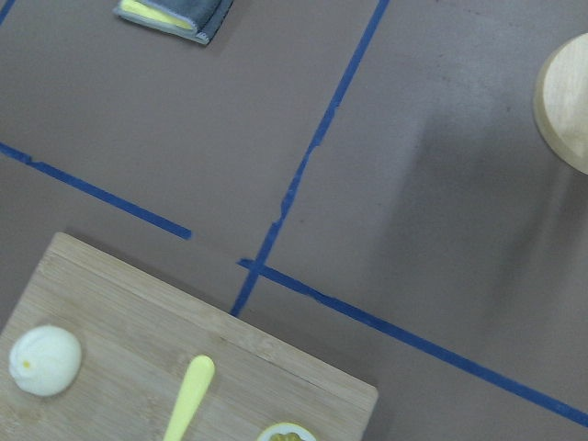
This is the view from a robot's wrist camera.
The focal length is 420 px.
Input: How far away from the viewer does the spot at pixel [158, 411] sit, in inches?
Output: 14.2
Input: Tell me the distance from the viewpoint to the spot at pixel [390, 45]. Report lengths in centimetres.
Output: 42.8
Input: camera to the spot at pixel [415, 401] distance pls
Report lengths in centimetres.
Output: 35.8
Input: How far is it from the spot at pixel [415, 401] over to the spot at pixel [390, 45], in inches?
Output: 13.3
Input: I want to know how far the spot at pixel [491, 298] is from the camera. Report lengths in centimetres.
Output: 36.9
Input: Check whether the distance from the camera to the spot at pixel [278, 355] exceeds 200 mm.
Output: Yes.
